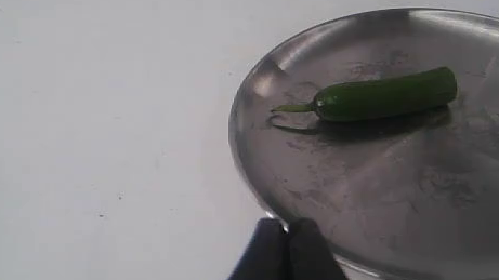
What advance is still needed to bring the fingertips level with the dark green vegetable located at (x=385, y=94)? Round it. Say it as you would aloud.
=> Nine inches
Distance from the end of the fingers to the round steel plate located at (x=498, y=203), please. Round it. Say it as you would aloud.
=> Nine inches
